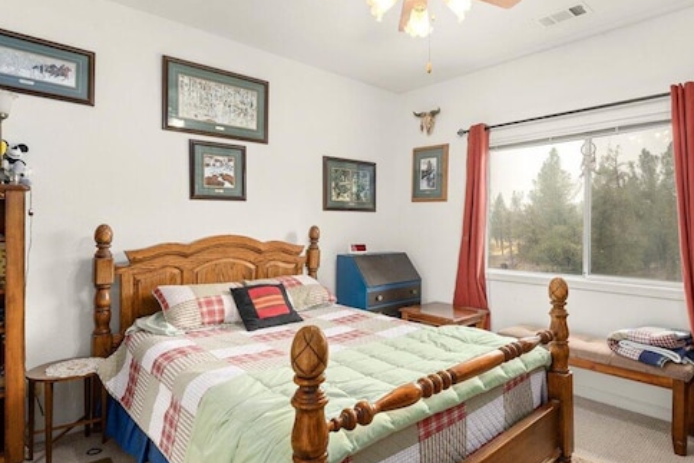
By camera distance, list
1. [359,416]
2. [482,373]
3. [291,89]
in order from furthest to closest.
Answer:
1. [291,89]
2. [482,373]
3. [359,416]

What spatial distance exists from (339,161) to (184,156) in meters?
1.43

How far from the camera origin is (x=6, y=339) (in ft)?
7.79

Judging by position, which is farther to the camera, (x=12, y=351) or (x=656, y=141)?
(x=656, y=141)

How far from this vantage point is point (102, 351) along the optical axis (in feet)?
9.51

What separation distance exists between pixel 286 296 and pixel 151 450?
1224 millimetres

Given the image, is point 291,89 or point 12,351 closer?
point 12,351

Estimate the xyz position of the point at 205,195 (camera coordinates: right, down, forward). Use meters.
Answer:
(-1.05, -0.26, 3.43)

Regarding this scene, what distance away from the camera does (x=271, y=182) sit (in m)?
3.81

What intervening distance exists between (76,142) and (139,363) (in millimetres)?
1469

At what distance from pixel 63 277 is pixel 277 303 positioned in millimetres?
1300

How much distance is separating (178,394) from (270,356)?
1.45 ft

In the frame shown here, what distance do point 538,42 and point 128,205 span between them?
3.23 metres

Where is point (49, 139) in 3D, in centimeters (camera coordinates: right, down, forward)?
(-177, -54, 285)

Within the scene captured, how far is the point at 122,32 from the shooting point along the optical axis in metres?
3.12

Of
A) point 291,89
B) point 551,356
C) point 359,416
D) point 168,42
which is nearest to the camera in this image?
point 359,416

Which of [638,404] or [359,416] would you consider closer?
[359,416]

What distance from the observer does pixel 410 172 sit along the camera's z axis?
4.59 metres

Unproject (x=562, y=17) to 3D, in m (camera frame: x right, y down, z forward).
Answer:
(1.48, -1.46, 2.96)

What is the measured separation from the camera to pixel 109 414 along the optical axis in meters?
2.79

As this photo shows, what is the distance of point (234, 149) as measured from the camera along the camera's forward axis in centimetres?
358

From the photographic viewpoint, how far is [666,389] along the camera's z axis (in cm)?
267

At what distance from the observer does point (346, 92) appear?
4351 millimetres
